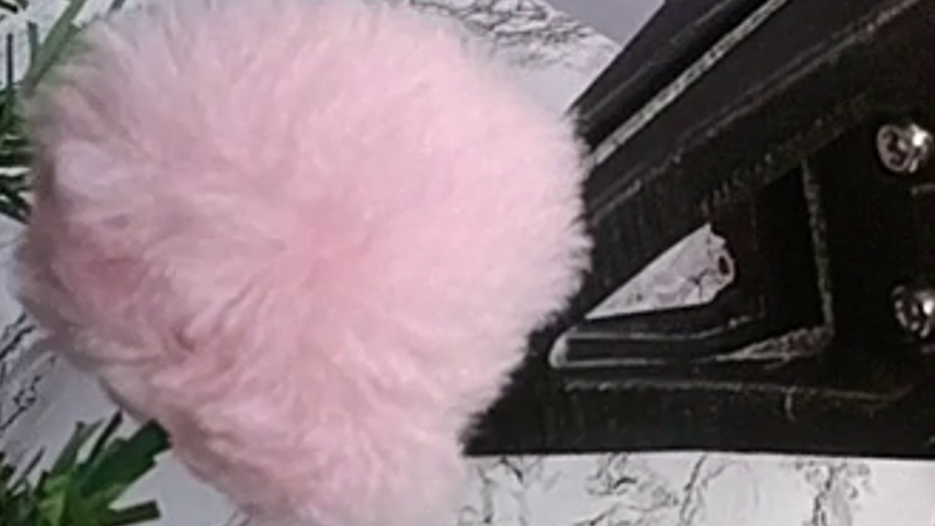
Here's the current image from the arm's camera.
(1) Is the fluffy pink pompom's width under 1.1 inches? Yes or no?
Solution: no
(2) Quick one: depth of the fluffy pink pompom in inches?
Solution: 3.0 inches
